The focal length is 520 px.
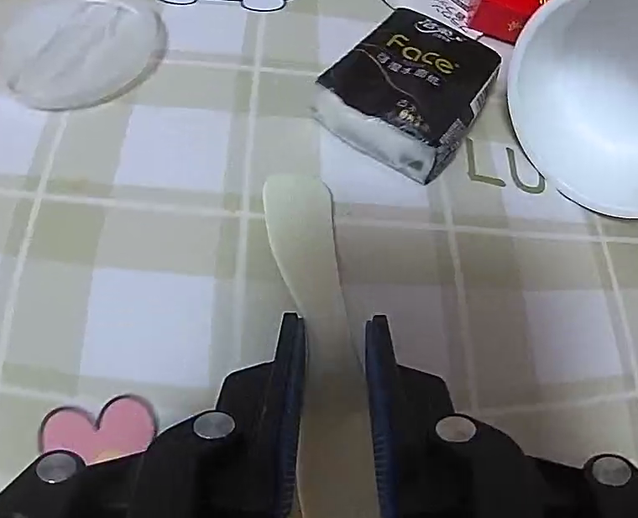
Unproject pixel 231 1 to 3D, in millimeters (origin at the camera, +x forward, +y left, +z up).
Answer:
(199, 38, 109)

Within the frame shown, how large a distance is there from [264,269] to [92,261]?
5.0 centimetres

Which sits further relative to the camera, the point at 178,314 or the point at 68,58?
the point at 68,58

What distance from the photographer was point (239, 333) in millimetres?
137

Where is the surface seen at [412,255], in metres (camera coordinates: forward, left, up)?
(0.157, -0.029, 0.001)

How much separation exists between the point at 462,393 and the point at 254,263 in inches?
2.74

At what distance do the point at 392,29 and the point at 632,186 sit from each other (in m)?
0.109

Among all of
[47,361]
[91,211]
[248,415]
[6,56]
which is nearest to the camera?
[248,415]

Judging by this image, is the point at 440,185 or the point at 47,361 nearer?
the point at 47,361

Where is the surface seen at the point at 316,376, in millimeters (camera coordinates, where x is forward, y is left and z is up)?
(136, 1, -32)

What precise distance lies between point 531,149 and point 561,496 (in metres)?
0.141

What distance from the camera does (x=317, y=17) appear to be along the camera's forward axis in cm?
20.2

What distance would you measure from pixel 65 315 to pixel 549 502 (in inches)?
4.83

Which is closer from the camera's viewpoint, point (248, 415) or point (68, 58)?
point (248, 415)

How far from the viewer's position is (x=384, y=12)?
0.212 m

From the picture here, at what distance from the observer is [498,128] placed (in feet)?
0.625

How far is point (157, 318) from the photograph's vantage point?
0.134 meters

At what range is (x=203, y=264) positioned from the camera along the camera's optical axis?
0.473 ft

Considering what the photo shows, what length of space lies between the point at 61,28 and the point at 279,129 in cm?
10.4

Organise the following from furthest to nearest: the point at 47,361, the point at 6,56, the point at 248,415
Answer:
the point at 6,56 > the point at 47,361 > the point at 248,415

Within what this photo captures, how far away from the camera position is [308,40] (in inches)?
7.65

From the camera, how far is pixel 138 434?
0.394 ft

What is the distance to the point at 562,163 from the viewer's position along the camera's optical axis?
0.177 metres
